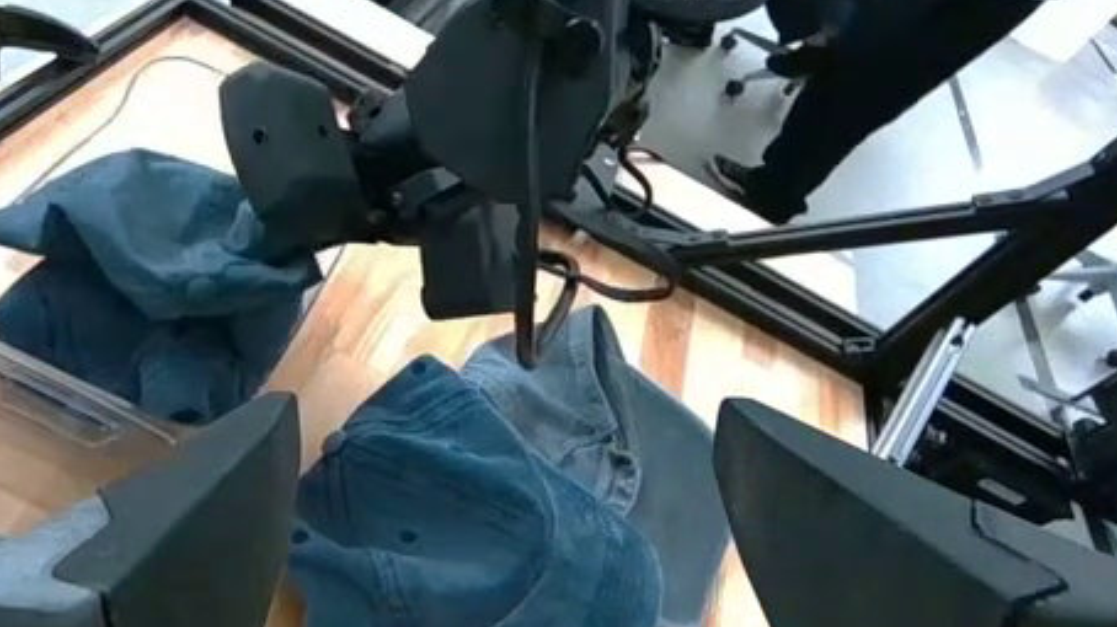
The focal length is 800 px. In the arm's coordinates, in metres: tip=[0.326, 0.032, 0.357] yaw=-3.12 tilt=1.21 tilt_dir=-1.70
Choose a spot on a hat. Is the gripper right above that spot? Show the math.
Hat: pixel (471, 571)
Where the gripper would land: below the picture
Error right in the picture ≈ 0.116 m
Error up in the picture ≈ 0.155 m
Picture right, in the arm's axes = (cos(yaw), sin(yaw)) = (cos(-3.12), sin(-3.12)) = (-1.000, -0.022)
Picture up, in the arm's axes = (-sin(yaw), cos(yaw)) = (0.022, -1.000)
Move = error right × picture right + error up × picture up = 0.116 × (-1.000, -0.022) + 0.155 × (0.022, -1.000) = (-0.113, -0.158) m
Target = tip + move = (0.326, 0.032) + (-0.113, -0.158) = (0.213, -0.126) m
Length of the move = √((-0.113)² + (-0.158)²) = 0.194 m
Lined up (within 0.02 m)? 0.194 ≥ 0.02, so no
